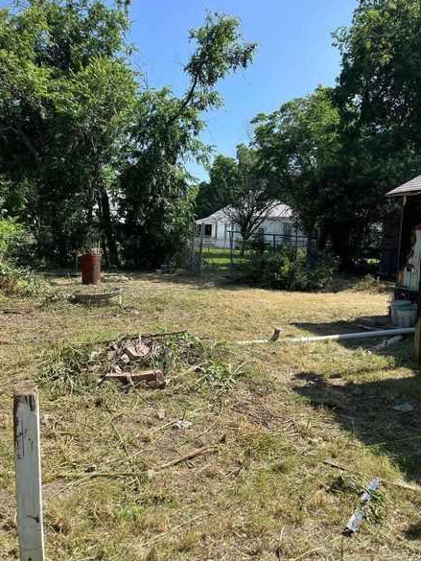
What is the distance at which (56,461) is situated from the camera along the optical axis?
3.03 meters

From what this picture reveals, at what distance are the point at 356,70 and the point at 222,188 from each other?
19.0 metres

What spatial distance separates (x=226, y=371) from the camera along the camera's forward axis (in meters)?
4.72

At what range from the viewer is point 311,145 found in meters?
22.2

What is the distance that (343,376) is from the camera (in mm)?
5034

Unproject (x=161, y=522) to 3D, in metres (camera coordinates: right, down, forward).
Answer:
(-0.27, 1.31, 2.41)

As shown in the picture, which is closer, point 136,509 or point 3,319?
point 136,509

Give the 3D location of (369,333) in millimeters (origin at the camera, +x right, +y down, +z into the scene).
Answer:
(2448, 812, 6882)

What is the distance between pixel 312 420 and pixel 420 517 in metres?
1.34

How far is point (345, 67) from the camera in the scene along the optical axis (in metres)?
19.3

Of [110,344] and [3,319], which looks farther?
[3,319]

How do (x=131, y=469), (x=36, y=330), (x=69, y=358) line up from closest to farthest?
(x=131, y=469)
(x=69, y=358)
(x=36, y=330)

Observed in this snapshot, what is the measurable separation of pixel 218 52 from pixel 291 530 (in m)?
17.2

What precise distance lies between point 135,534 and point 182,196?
53.7ft

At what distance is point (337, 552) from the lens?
2220mm

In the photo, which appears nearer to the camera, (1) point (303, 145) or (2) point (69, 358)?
(2) point (69, 358)

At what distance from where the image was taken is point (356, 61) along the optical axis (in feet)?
61.2

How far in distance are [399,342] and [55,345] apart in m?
4.82

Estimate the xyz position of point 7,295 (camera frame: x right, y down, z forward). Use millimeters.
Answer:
(-4264, 323, 9391)

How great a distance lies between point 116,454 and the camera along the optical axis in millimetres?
3158

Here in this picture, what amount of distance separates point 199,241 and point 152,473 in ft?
49.8

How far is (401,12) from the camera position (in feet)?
60.9

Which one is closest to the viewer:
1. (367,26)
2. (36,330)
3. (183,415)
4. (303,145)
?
(183,415)
